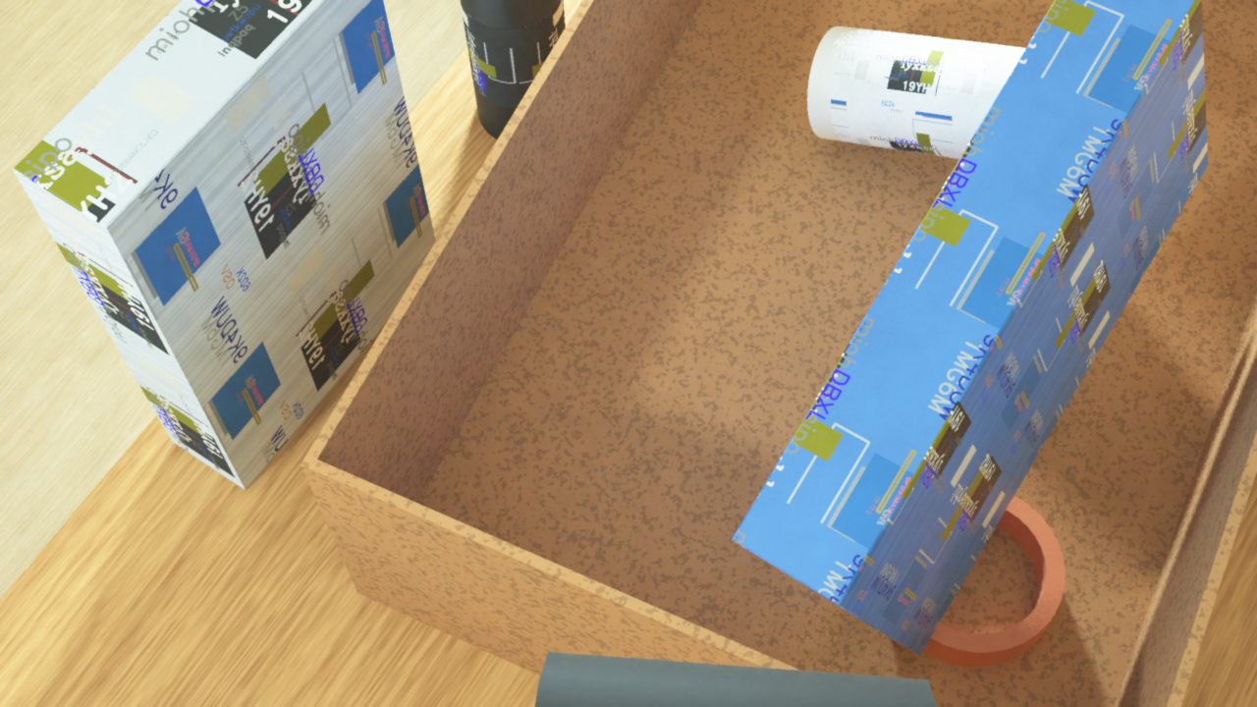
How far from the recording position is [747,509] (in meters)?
0.961

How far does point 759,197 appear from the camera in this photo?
1.059 meters

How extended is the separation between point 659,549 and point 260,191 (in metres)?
0.296

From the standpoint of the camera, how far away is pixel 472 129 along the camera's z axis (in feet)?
3.577

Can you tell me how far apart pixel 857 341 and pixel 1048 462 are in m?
0.277

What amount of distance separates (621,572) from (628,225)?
225 mm

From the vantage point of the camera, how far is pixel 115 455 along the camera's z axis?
189.8cm

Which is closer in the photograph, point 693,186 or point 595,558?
point 595,558

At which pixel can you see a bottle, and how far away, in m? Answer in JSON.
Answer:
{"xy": [904, 89], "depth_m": 0.993}

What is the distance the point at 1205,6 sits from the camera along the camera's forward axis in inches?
44.21

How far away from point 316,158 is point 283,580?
9.62 inches

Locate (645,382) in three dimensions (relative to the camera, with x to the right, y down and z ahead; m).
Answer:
(0.010, 0.017, 1.000)

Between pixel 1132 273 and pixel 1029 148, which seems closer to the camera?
pixel 1029 148

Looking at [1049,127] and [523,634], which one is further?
[523,634]

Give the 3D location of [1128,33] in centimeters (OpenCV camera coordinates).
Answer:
(21.5, -13.7, 73.8)

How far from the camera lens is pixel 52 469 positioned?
6.204ft

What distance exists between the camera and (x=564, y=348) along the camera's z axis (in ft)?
3.317

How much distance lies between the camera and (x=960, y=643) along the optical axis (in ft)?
2.943
